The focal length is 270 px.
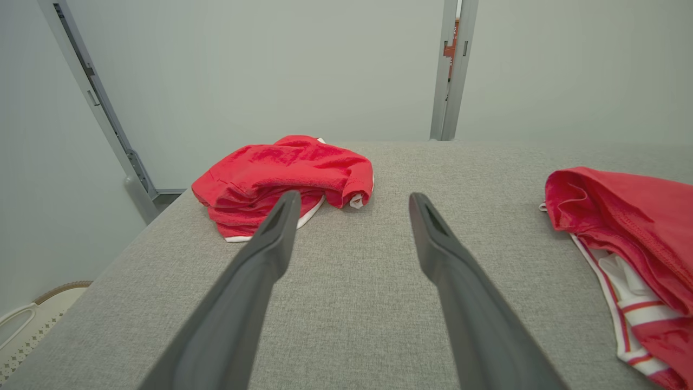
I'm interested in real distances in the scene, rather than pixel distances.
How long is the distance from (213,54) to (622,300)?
0.884m

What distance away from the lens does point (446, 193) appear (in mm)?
317

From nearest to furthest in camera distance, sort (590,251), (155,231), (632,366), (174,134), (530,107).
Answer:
(632,366)
(590,251)
(155,231)
(530,107)
(174,134)

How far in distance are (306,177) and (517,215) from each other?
0.225 m

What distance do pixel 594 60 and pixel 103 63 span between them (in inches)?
52.43

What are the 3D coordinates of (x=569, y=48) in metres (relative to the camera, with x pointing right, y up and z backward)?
(0.556, 0.346, -0.633)

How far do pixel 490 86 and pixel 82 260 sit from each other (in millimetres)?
1066

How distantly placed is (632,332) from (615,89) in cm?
80.7

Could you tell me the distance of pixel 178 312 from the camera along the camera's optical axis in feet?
0.706

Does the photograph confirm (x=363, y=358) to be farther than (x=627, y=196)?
No

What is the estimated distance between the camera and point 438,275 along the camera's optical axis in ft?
0.259

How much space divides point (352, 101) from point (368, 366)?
26.66 inches

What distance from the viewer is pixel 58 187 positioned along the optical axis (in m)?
0.504

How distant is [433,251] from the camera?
3.15 inches

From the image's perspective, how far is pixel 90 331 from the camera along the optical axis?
0.678 feet

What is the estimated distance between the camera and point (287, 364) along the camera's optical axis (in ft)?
0.590

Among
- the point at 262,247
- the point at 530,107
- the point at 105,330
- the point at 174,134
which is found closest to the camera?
the point at 262,247

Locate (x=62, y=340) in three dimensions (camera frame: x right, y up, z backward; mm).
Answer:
(-238, -129, -204)

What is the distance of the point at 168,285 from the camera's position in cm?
23.8

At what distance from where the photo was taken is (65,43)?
0.512 meters

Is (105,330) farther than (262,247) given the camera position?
Yes

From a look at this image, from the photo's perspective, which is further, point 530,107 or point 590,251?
point 530,107

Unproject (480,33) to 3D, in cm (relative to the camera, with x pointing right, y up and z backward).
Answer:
(32.9, 37.8, -63.6)
